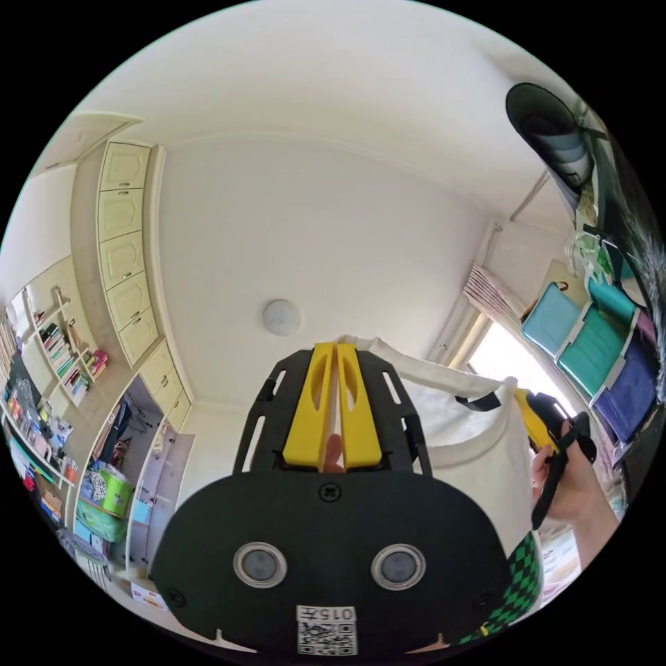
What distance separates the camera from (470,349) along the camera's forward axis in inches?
73.94

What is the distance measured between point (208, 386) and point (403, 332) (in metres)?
2.398

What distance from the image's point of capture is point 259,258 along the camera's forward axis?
1.331 metres

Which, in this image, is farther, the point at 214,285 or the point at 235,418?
the point at 235,418

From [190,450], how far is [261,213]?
8.620 ft

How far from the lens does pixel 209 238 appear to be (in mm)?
1159

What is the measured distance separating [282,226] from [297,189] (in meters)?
0.285

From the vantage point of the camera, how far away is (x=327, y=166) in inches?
38.66

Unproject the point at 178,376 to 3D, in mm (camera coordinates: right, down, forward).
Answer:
(-1794, 419, 1777)

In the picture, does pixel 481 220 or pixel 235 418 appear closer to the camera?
pixel 481 220

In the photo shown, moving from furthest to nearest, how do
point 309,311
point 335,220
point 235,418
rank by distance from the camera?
1. point 235,418
2. point 309,311
3. point 335,220

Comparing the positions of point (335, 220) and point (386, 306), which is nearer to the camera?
point (335, 220)

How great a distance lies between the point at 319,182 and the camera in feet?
3.453

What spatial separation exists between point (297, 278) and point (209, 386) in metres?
1.786

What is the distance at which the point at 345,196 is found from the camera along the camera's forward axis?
1132mm

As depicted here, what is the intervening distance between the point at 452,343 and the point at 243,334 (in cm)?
219.9

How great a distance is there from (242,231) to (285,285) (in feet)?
1.768

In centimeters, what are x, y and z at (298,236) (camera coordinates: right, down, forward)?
(-26.5, -74.2, 127.5)

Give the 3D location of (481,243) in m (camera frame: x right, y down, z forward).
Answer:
(1.379, -0.906, 1.406)

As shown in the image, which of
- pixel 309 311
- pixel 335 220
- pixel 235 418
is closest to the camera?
pixel 335 220

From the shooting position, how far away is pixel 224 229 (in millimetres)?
1146

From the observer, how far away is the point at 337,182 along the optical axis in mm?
1061

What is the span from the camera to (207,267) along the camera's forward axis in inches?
50.65
